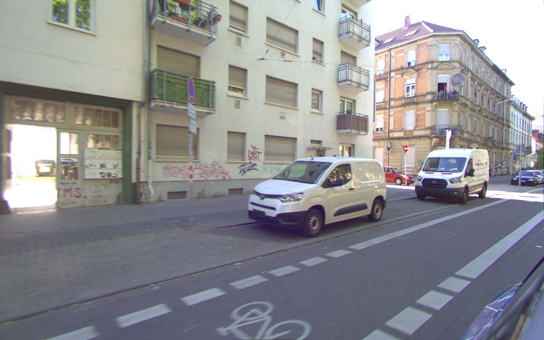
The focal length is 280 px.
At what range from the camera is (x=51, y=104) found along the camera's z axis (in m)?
8.52

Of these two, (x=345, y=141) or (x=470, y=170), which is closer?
(x=470, y=170)

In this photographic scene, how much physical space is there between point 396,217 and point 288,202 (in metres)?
4.25

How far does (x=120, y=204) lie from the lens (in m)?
9.27

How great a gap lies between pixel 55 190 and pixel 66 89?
117 inches

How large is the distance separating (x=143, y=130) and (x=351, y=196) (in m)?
7.26

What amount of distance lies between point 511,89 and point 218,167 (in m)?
56.1

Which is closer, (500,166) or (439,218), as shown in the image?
(439,218)

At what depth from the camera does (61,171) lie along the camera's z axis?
8.72 metres

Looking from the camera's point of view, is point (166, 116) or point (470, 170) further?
point (470, 170)

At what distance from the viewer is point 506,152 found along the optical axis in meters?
44.8

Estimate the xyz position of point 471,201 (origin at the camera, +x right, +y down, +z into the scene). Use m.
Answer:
(9.28, 1.53, 12.87)

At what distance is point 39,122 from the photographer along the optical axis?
8349 millimetres

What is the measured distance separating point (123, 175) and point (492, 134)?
158 feet

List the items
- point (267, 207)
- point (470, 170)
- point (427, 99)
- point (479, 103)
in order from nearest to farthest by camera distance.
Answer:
point (267, 207) < point (470, 170) < point (427, 99) < point (479, 103)

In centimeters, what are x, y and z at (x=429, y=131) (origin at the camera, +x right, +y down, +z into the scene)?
(1736, -369, 3030)

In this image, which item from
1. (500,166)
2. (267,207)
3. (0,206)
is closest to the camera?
(267,207)

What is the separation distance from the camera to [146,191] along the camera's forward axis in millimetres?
9947

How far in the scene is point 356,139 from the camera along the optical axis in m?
18.1

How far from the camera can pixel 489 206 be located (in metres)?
11.0

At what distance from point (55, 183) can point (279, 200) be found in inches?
283

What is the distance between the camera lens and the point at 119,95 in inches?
360

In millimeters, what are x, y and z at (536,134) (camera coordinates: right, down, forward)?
(64252, -7494, 67309)
